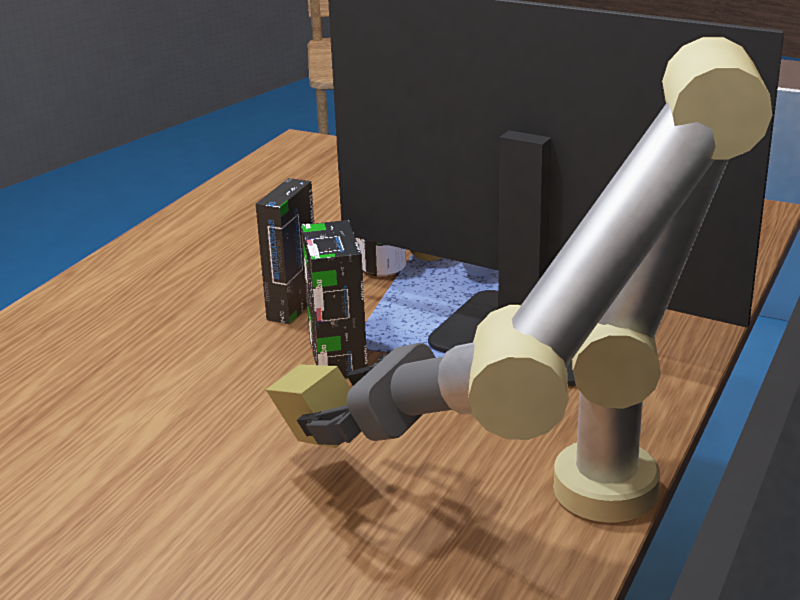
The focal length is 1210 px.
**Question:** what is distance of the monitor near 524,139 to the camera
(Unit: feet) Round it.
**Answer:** 5 ft.

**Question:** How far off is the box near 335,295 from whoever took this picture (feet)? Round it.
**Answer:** 5 ft.

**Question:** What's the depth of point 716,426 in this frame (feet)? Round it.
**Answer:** 8 ft.

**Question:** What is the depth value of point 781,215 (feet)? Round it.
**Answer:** 6 ft.

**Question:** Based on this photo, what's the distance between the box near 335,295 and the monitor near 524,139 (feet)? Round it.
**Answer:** 1 ft.

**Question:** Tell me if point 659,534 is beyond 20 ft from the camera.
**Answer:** No.

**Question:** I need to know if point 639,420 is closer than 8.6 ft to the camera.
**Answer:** Yes.

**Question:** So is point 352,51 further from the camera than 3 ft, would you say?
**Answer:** Yes.

